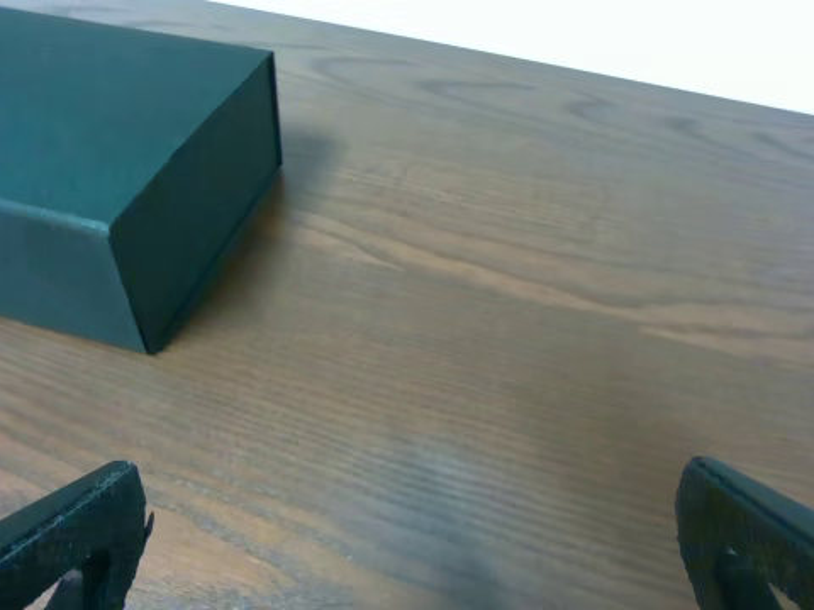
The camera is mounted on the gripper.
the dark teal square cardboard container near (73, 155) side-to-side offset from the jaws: 14.6 cm left
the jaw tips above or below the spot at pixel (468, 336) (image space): below
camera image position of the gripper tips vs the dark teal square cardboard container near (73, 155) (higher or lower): lower
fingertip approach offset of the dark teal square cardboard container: 17.4 cm
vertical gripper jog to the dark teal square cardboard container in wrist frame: 3.0 cm up
